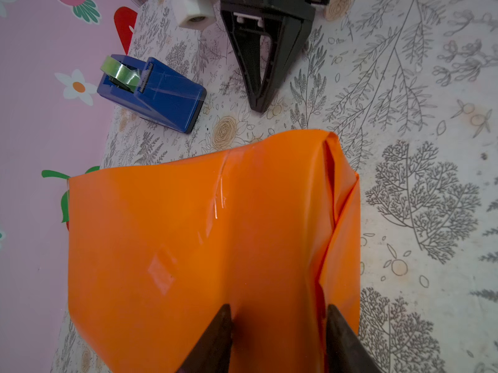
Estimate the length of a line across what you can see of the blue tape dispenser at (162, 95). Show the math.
True size ≈ 12.8 cm
Opposite edges: (103, 64), (198, 114)
Apparent size = √((198 − 103)² + (114 − 64)²) = 107 px
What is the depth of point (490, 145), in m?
0.121
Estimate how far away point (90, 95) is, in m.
0.436
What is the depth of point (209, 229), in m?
0.109
